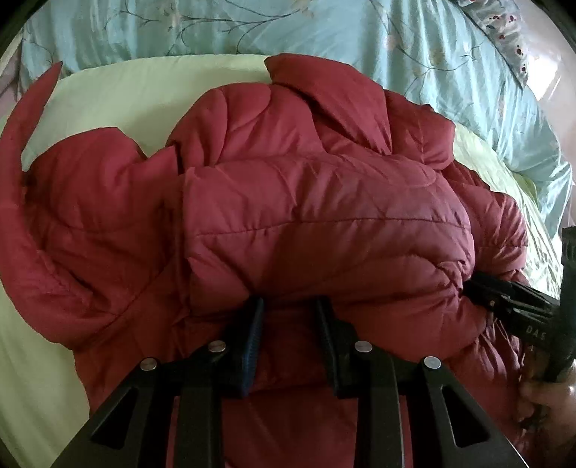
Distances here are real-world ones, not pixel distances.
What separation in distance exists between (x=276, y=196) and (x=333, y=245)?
0.112 ft

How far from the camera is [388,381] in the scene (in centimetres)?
5.5

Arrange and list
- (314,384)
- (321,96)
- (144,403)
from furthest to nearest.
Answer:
(321,96) > (314,384) > (144,403)

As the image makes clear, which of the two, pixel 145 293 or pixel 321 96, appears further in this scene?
pixel 321 96

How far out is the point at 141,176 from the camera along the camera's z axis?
111mm

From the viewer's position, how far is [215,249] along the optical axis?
99 millimetres

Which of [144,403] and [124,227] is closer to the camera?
[144,403]

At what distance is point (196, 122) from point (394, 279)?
141 millimetres

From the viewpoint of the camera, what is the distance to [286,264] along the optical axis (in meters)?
0.11

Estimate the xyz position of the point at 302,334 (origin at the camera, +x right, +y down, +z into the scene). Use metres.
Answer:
(0.007, 0.048, 0.104)

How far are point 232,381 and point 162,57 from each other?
375mm

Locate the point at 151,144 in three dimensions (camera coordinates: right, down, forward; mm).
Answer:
(-131, -87, 185)

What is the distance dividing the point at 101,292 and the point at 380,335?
0.15 m

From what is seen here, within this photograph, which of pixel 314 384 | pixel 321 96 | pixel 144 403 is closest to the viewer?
pixel 144 403

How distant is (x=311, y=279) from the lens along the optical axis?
0.351ft

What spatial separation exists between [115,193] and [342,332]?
0.440 ft

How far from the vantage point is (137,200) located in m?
0.11

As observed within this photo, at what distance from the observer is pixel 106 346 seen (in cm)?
8.8

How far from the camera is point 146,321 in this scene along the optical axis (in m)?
0.10

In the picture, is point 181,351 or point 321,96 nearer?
point 181,351

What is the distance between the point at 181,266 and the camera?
100 millimetres

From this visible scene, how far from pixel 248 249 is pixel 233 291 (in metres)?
0.02

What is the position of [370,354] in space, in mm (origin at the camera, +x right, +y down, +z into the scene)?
(28, 41, 68)
